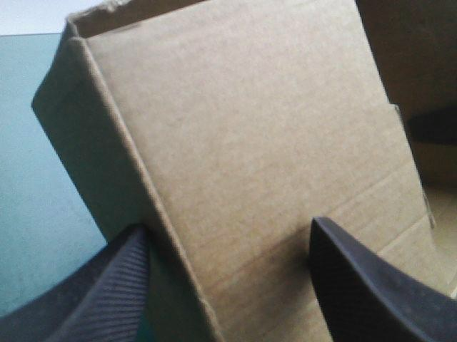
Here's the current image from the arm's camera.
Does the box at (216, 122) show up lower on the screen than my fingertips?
no
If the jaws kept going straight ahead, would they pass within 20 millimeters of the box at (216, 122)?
no
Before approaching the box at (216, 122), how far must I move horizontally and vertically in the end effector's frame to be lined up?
left by 4 millimeters; up by 41 millimeters
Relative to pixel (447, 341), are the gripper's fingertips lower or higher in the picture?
higher
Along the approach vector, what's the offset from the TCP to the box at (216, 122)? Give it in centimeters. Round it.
1 centimeter
